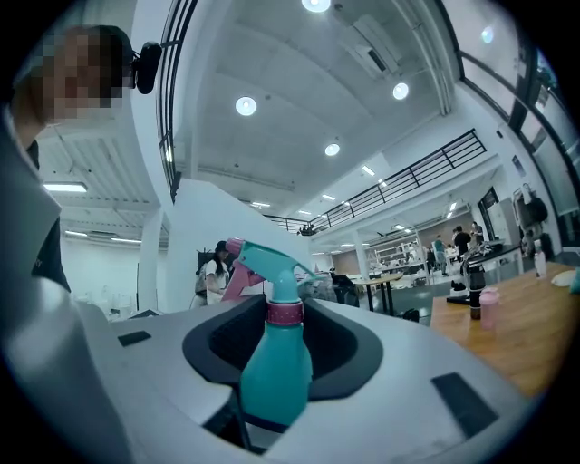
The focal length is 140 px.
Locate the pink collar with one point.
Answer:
[284,314]

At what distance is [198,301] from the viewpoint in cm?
160.7

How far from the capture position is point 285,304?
9.1cm

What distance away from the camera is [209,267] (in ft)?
5.261

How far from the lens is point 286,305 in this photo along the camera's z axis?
0.297 ft

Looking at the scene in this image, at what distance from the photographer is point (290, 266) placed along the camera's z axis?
0.120 m
